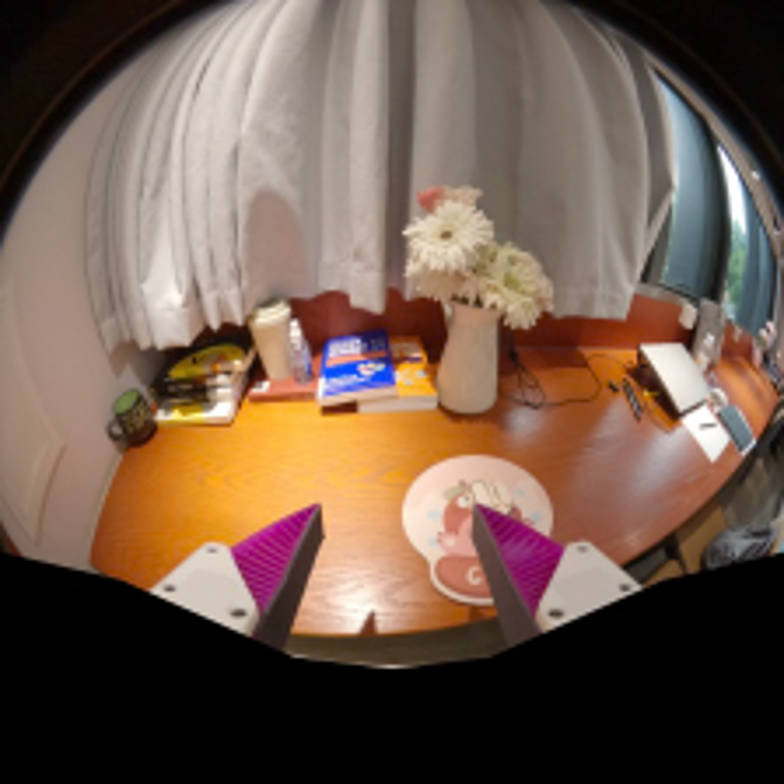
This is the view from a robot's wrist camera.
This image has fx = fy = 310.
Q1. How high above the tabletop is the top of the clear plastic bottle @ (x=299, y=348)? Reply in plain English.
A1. It reaches 5.7in.

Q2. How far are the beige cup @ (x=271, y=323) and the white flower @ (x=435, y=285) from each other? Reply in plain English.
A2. Just about 12.2in.

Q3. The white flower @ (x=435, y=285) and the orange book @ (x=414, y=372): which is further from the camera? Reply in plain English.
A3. My answer is the orange book.

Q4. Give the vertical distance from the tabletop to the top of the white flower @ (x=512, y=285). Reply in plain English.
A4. It reaches 11.9in.

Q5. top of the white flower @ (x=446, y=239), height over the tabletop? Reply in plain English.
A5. It reaches 14.3in.

